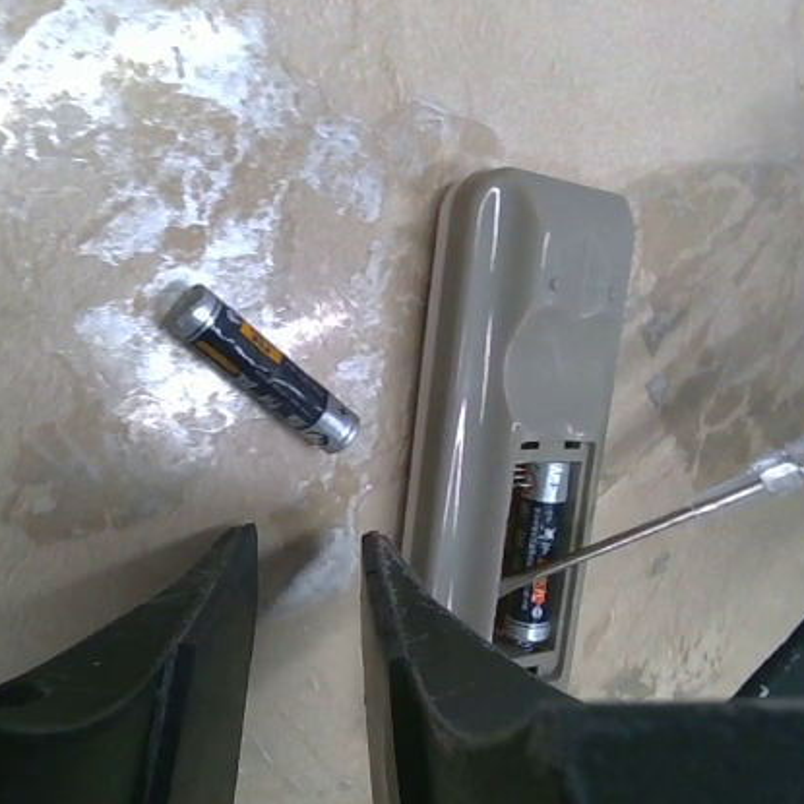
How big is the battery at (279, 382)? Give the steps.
True size ≈ 4.3 cm
Edges: (177, 301), (351, 439)
Size in pixels = √((351 − 177)² + (439 − 301)²) = 222 px
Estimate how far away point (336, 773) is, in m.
0.17
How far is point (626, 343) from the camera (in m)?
0.20
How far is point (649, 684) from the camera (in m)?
0.23
